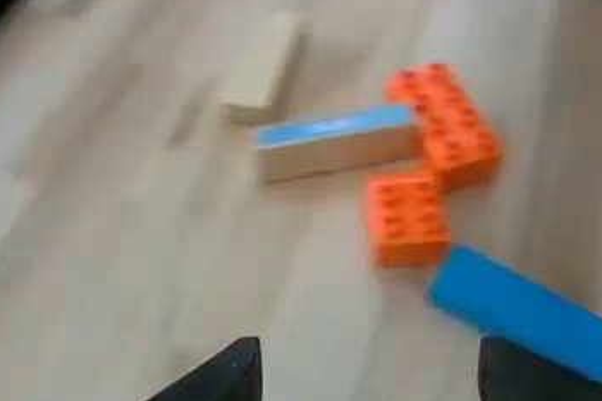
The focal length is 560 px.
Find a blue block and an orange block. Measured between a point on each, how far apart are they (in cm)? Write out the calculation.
Blue block: pixel (491, 296), depth ≈ 22.1 cm
Orange block: pixel (406, 214), depth ≈ 23.6 cm
Gap across the image ≈ 4.6 cm
Depth gap = 23.6 - 22.1 = 1.5 cm
Straight-line distance = √(gap across the image² + depth gap²) = √(4.6² + 1.5²) = 4.8 cm
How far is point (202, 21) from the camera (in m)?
0.33
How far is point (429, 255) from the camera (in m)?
0.24
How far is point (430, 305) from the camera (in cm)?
23.6
